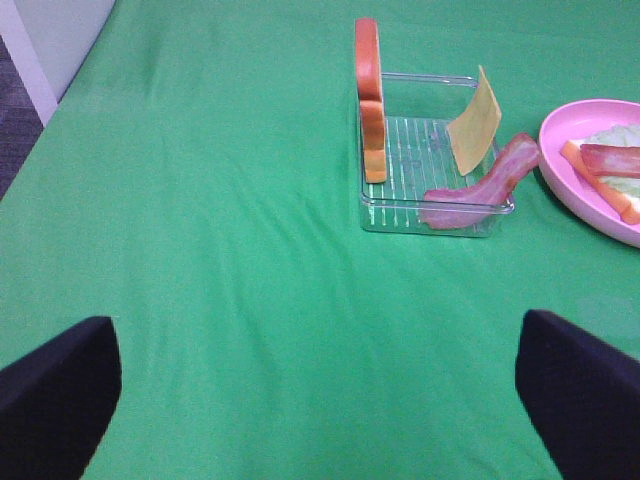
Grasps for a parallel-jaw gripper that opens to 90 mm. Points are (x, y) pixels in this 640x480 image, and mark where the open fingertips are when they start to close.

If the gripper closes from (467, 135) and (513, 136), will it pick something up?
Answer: Yes

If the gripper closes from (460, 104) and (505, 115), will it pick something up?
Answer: Yes

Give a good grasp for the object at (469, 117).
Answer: [[457, 114], [510, 117]]

